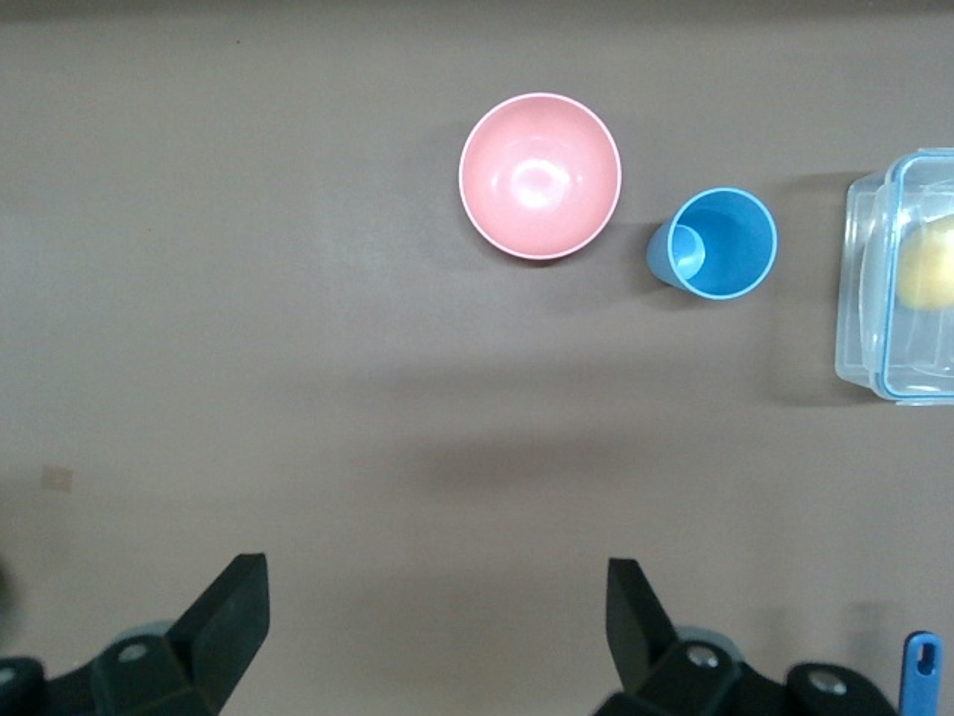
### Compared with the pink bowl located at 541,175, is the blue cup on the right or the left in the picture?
right

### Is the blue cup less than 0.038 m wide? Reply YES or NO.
NO

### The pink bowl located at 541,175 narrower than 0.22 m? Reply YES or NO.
YES

